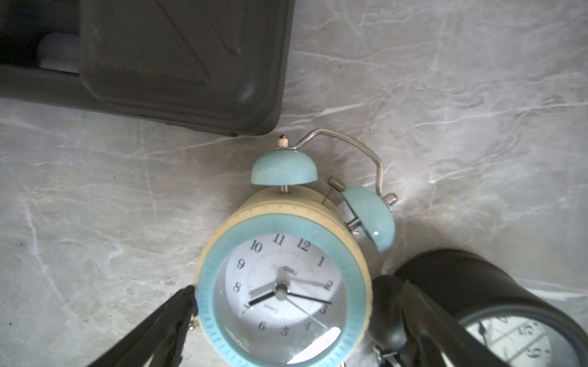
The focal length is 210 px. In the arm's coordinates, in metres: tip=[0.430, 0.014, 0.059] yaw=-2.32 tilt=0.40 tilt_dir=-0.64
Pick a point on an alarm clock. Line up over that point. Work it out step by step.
Alarm clock: at (282, 280)
Spot straight below the gripper: (294, 292)
Gap right in the picture ≈ -0.006 m
Gap up in the picture ≈ 0.005 m
Picture right, in the arm's axes = (cos(yaw), sin(yaw)) = (cos(-2.32), sin(-2.32)) = (-0.681, -0.732)
Picture up, in the arm's axes = (-sin(yaw), cos(yaw)) = (0.732, -0.681)
Move = gap right * picture right + gap up * picture up = -0.006 * (-0.681, -0.732) + 0.005 * (0.732, -0.681) = (0.008, 0.001) m
Goal = tip + move = (0.430, 0.014) + (0.008, 0.001) = (0.438, 0.015) m
Length of the move = sqrt(0.008^2 + 0.001^2) = 0.008 m
Lined up before moving (within 0.02 m)? 0.008 < 0.02, so yes
